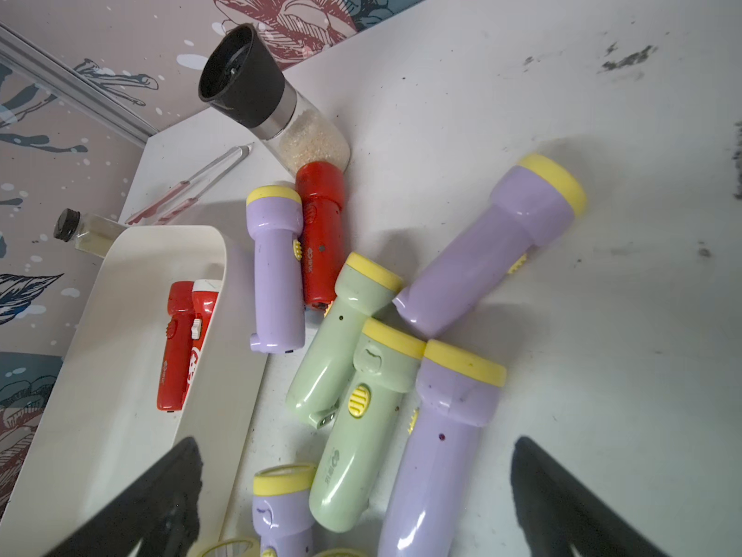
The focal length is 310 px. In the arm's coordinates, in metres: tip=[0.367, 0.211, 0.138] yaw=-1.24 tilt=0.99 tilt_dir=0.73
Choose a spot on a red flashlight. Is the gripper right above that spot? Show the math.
Red flashlight: at (319, 177)
Going straight down, the gripper lands at: (444, 440)
Error right in the picture ≈ -0.089 m
Error up in the picture ≈ 0.194 m
Picture right, in the arm's axes = (cos(yaw), sin(yaw)) = (cos(-1.24), sin(-1.24)) = (0.325, -0.946)
Picture up, in the arm's axes = (-sin(yaw), cos(yaw)) = (0.946, 0.325)
Move = error right * picture right + error up * picture up = -0.089 * (0.325, -0.946) + 0.194 * (0.946, 0.325) = (0.155, 0.147) m
Goal = tip + move = (0.367, 0.211) + (0.155, 0.147) = (0.522, 0.358) m
Distance to move = sqrt(0.155^2 + 0.147^2) = 0.214 m
Lined up (within 0.02 m)? 0.214 >= 0.02, so no
